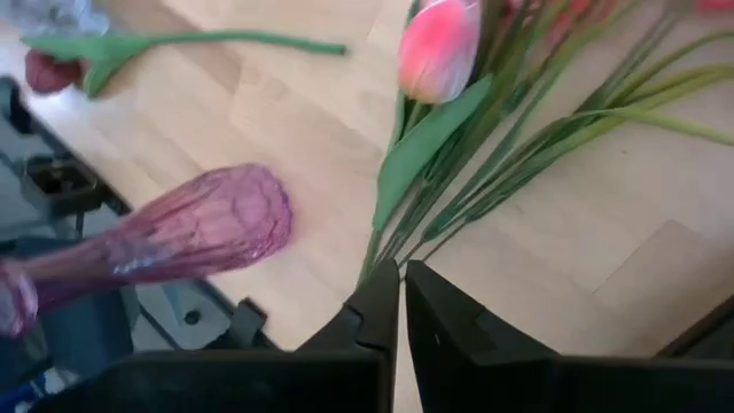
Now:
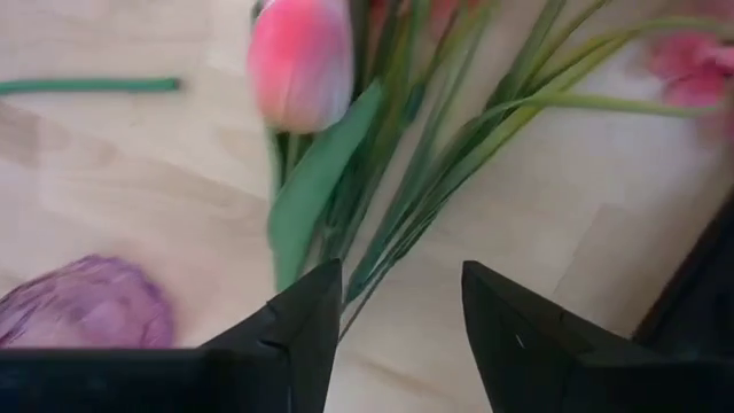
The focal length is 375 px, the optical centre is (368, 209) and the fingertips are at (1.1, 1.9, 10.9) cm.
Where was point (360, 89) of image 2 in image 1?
[476, 78]
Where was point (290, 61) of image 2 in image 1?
[430, 49]
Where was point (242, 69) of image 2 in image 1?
[394, 49]
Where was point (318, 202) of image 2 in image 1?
[422, 159]
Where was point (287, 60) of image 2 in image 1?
[428, 48]
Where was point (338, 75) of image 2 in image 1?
[463, 65]
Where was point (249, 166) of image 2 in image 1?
[378, 122]
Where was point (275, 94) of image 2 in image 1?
[413, 72]
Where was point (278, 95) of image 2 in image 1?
[414, 73]
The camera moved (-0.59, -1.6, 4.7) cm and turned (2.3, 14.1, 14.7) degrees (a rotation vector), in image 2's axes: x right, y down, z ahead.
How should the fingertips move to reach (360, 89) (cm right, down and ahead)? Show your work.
Match in image 1: (476, 78)
Lens distortion: small, but there's too little parallax to triangulate reliably
Depth ≈ 13.3 cm
Right of the camera = (x − centre x) × depth / focal length = (360 − 368) × 13.3 / 375 = -0.3 cm
Down from the camera = (y − centre y) × depth / focal length = (89 − 209) × 13.3 / 375 = -4.3 cm
From the fingertips = (right, down, depth) − fingertips = (-0.3, -4.3, 13.3) − (1.1, 1.9, 10.9) = (-1.4, -6.2, 2.4) cm
Between the fingers? no
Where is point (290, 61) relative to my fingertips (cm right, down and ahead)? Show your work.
Match in image 1: (430, 49)
Lens distortion: small
With the camera's turn undone = (430, 49) rotated by (-2.3, -14.1, -14.7) degrees = (298, 67)
Shift in x = 298 − 290 = 8 px, too small to triangulate
Depth ≈ 9.4 cm
Right of the camera = (x − centre x) × depth / focal length = (290 − 368) × 9.4 / 375 = -2.0 cm
Down from the camera = (y − centre y) × depth / focal length = (61 − 209) × 9.4 / 375 = -3.7 cm
From the fingertips = (right, down, depth) − fingertips = (-2.0, -3.7, 9.4) − (1.1, 1.9, 10.9) = (-3.1, -5.6, -1.5) cm
Between the fingers? no
